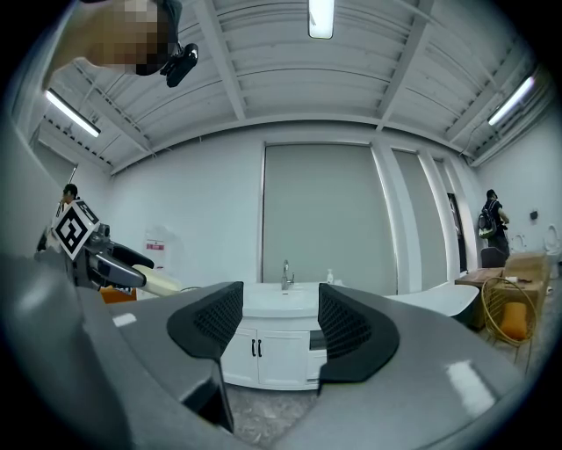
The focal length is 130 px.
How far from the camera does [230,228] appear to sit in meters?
1.271

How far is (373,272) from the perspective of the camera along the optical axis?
3.958 ft

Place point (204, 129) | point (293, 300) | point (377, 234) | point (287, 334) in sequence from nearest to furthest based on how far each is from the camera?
point (287, 334) → point (293, 300) → point (377, 234) → point (204, 129)

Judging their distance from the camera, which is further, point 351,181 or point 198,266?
point 351,181

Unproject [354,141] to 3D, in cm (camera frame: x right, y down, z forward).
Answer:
(103.7, -115.9, 159.9)

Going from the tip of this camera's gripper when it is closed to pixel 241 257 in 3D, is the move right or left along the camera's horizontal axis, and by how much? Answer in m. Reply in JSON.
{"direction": "left", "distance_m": 0.378}

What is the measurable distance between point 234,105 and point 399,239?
2475 millimetres

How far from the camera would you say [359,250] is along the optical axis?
4.207 feet

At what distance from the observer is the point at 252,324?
2.009 ft

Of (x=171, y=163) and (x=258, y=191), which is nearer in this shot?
(x=258, y=191)

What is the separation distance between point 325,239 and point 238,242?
87.6cm

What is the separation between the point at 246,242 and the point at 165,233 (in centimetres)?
110.6

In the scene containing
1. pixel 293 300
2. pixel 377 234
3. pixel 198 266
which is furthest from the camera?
pixel 377 234

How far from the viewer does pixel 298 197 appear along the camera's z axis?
1478 millimetres

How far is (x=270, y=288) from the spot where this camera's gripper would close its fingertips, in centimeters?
107.7

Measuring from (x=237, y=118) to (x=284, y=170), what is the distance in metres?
0.952

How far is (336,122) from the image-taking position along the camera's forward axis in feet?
5.049

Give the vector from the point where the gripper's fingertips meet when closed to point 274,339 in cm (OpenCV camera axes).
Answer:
(-3.6, 59.9, 48.2)

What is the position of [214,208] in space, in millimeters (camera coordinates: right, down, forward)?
(-731, -139, 1341)

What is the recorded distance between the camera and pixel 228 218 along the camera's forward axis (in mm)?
1297

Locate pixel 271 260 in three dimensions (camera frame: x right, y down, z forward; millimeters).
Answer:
(-106, 397, 1316)

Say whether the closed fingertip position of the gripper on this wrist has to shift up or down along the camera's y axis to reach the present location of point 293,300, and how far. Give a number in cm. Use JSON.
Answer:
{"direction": "down", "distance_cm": 50.5}

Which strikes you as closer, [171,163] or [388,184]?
[388,184]

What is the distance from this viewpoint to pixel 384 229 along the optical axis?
51.83 inches

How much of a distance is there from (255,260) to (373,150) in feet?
6.961

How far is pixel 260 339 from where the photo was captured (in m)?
0.592

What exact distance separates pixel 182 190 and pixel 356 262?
224.8 cm
